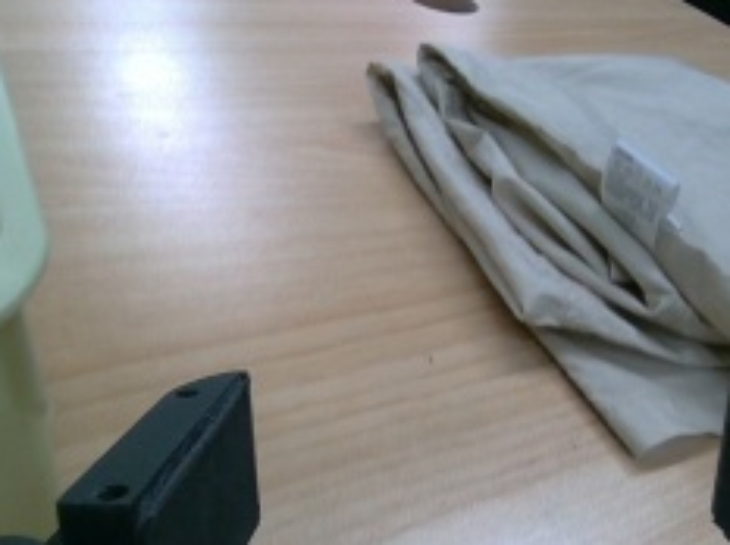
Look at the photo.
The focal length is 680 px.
the small white label est. width: 2.5 centimeters
